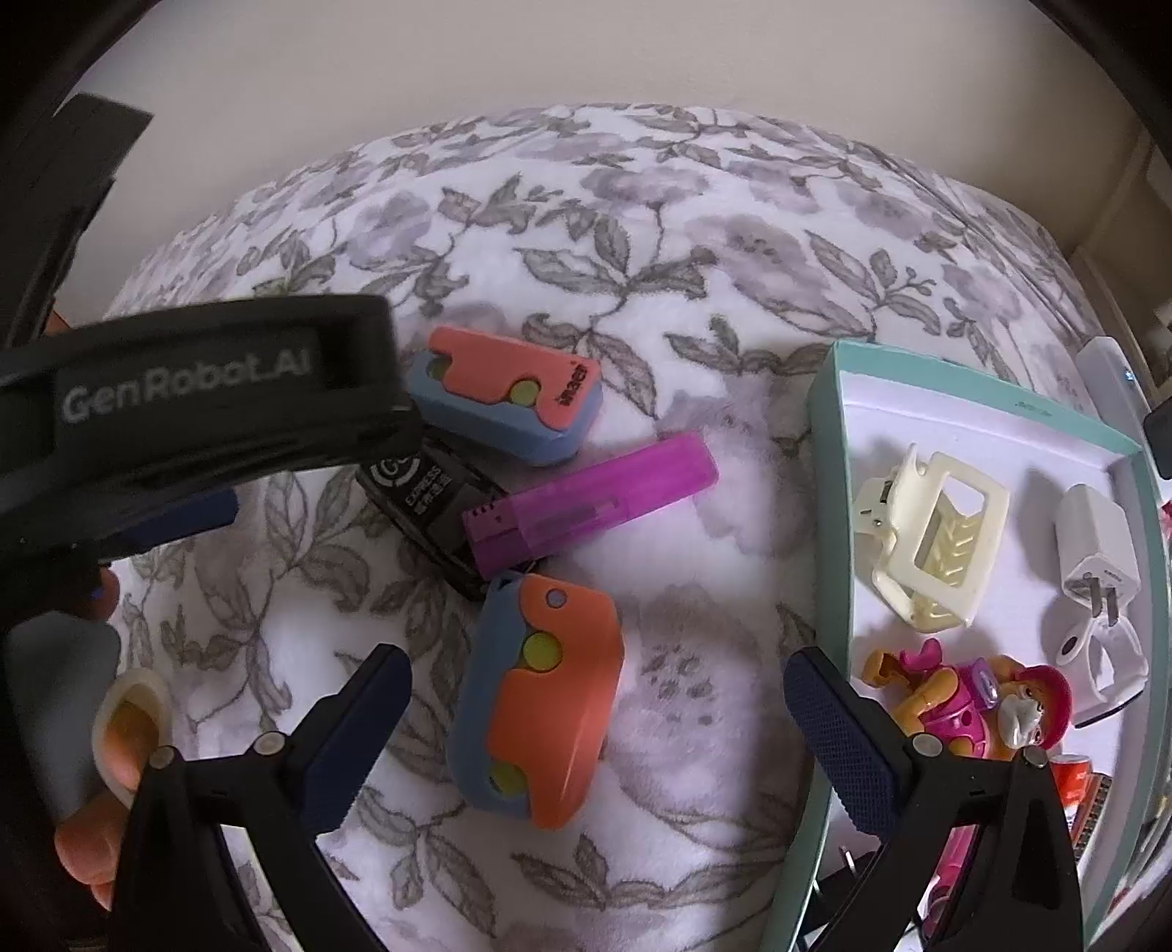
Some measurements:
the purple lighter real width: 2.0cm
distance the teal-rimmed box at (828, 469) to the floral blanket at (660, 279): 11.4cm
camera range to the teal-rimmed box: 12.8cm
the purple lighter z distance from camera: 13.1cm
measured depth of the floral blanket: 18.0cm
